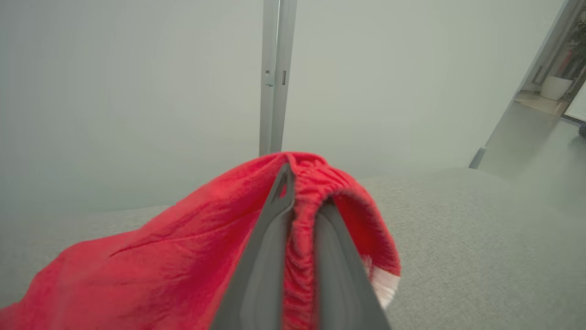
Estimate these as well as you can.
In this photo, does the spot at pixel <126, 170> lie less than 80 cm from the point the shot was taken from?
Answer:
Yes.
camera to the spot at pixel <438, 152> distance pls
Give it in centimeters. Round it. Just the number.
Answer:
83
which of the spot at pixel <369, 114> and the spot at pixel <106, 114> does the camera see from farther away
Answer:
spot at pixel <369, 114>
